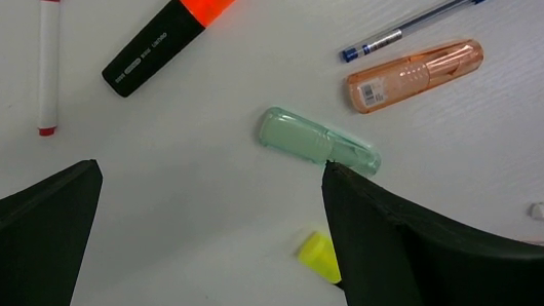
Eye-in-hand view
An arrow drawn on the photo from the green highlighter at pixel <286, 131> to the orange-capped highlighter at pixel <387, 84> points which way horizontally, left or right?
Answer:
Right.
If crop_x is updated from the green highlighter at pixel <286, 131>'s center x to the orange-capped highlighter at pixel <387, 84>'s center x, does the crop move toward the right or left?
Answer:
Right.
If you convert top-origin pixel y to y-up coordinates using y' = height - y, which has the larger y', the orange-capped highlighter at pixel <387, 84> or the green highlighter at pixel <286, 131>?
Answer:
The orange-capped highlighter.
